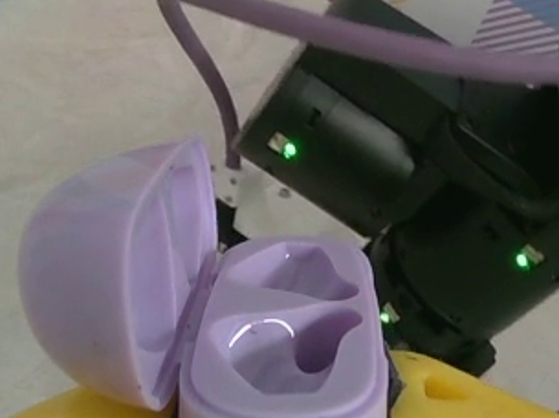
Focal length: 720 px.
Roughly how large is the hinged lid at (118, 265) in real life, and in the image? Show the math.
Physical size ≈ 2.5 cm
Edges: (118, 156), (118, 398)
Apparent size = 398 − 156 = 242 px
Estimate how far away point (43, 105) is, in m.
0.531
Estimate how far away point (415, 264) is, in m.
0.258
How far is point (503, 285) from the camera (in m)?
0.242
